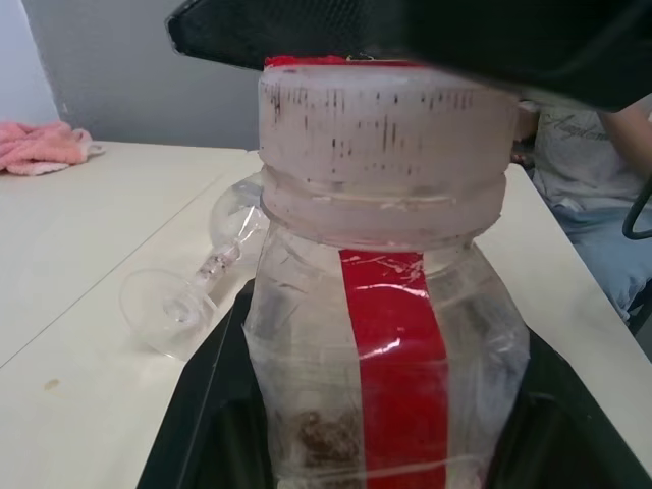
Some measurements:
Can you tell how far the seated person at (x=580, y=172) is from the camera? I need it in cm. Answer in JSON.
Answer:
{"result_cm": 93.8}
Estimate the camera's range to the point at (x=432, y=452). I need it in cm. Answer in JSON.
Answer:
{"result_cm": 6.0}
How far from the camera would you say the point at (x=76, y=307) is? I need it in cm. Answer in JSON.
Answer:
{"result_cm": 29.3}
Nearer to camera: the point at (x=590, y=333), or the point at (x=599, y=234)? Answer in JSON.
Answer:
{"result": "point at (x=590, y=333)"}
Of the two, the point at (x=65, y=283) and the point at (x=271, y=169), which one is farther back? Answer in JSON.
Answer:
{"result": "point at (x=65, y=283)"}
